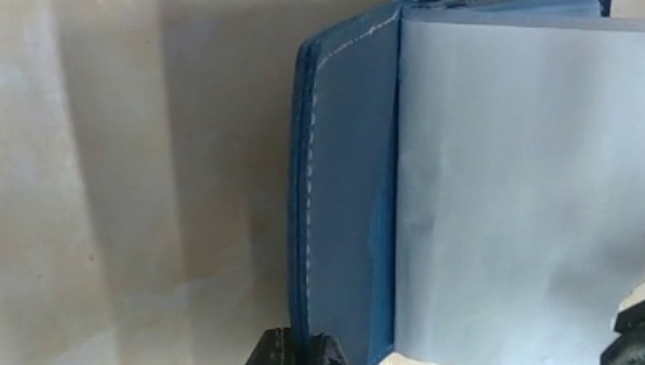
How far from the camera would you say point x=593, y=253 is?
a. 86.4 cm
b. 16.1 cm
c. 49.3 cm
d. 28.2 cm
b
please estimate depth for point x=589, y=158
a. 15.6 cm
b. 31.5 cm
a
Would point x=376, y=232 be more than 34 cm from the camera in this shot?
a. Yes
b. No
b
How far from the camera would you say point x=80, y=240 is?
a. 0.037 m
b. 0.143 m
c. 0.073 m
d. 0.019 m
b
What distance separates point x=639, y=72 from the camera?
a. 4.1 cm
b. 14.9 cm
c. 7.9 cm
b
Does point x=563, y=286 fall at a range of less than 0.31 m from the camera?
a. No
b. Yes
b
